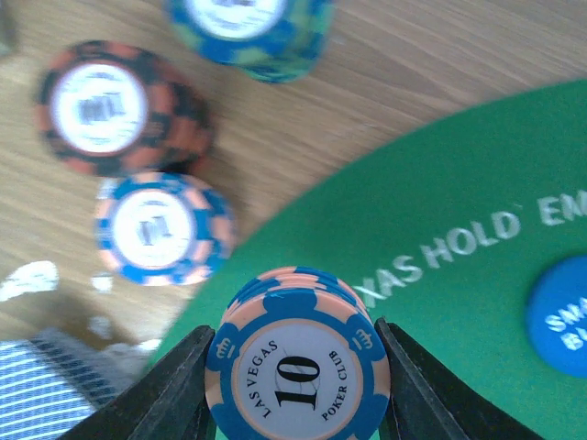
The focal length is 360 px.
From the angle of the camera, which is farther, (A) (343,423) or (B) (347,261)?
(B) (347,261)

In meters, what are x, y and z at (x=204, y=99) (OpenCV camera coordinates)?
(-0.036, -0.049, 0.143)

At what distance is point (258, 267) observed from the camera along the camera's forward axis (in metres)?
0.145

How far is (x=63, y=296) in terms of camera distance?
0.150 m

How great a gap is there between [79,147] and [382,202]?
106mm

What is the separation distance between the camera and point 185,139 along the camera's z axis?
117 mm

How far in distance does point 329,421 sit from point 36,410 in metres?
0.113

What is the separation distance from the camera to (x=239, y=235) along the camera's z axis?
146 millimetres

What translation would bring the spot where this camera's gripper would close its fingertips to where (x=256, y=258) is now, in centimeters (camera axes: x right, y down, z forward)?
(-1.6, -1.8, 4.9)

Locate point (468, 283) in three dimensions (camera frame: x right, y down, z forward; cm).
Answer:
(6.9, 2.5, 14.3)

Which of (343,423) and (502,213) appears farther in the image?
(502,213)

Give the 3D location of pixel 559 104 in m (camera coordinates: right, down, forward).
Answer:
(0.103, -0.046, 0.138)

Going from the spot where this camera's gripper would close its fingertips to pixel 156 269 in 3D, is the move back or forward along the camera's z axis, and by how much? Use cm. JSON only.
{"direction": "forward", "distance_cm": 2.8}

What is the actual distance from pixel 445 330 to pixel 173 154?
123mm

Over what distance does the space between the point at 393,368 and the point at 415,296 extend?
0.231 ft

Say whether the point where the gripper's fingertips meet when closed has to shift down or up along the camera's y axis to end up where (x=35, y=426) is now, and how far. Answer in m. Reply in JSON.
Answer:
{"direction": "down", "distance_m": 0.039}

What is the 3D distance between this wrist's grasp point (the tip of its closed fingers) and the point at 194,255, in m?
0.050

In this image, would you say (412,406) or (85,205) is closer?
(412,406)

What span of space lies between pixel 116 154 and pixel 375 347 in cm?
8.9

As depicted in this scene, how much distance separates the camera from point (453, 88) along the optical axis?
0.140 meters

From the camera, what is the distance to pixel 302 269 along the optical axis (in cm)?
9.1

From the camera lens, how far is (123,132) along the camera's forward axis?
0.343ft

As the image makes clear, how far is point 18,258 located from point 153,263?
0.236 ft

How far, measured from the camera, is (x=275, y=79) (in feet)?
0.448

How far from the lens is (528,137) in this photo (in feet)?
0.456
